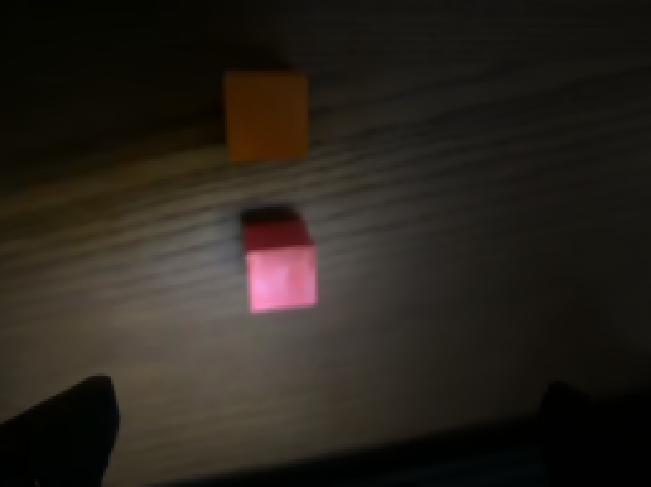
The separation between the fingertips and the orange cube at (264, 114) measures 88 millimeters.
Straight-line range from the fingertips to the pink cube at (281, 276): 70 millimeters.
